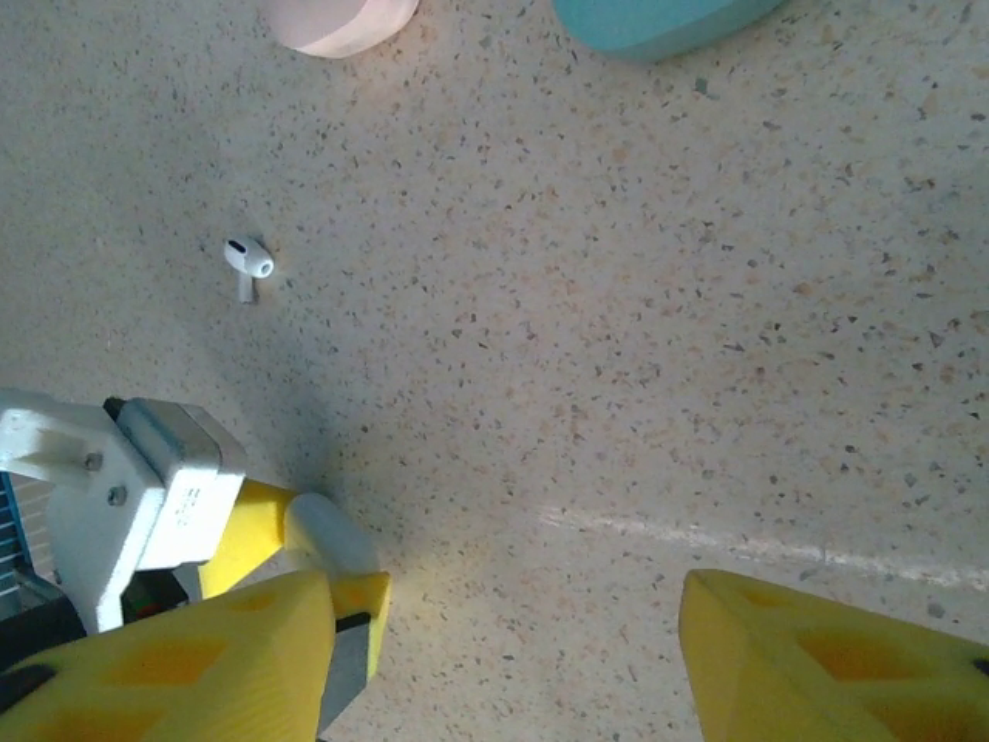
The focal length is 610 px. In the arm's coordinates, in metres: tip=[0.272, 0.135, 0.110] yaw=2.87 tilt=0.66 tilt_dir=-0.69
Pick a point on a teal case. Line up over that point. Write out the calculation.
Teal case: at (626, 30)
Where the gripper would land: (708, 436)
Gap right in the picture: about -0.016 m
Gap up in the picture: about 0.102 m
Picture right, in the arm's axes = (cos(yaw), sin(yaw)) = (cos(2.87), sin(2.87)) = (-0.963, 0.268)
Picture up, in the arm's axes = (-sin(yaw), cos(yaw)) = (-0.268, -0.963)
Move = gap right * picture right + gap up * picture up = -0.016 * (-0.963, 0.268) + 0.102 * (-0.268, -0.963) = (-0.012, -0.103) m
Target = tip + move = (0.272, 0.135) + (-0.012, -0.103) = (0.260, 0.032) m
Distance to move = sqrt((-0.012)^2 + (-0.103)^2) = 0.104 m
Lined up to begin with (within 0.02 m)? 0.104 >= 0.02, so no
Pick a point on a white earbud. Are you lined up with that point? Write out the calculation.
White earbud: at (249, 258)
Where the gripper would land: (708, 436)
Gap right in the picture: about -0.201 m
Gap up in the picture: about 0.051 m
Picture right, in the arm's axes = (cos(yaw), sin(yaw)) = (cos(2.87), sin(2.87)) = (-0.963, 0.268)
Picture up, in the arm's axes = (-sin(yaw), cos(yaw)) = (-0.268, -0.963)
Move = gap right * picture right + gap up * picture up = -0.201 * (-0.963, 0.268) + 0.051 * (-0.268, -0.963) = (0.180, -0.103) m
Target = tip + move = (0.272, 0.135) + (0.180, -0.103) = (0.452, 0.032) m
Distance to move = sqrt(0.180^2 + (-0.103)^2) = 0.207 m
Lined up (within 0.02 m)? 0.207 >= 0.02, so no
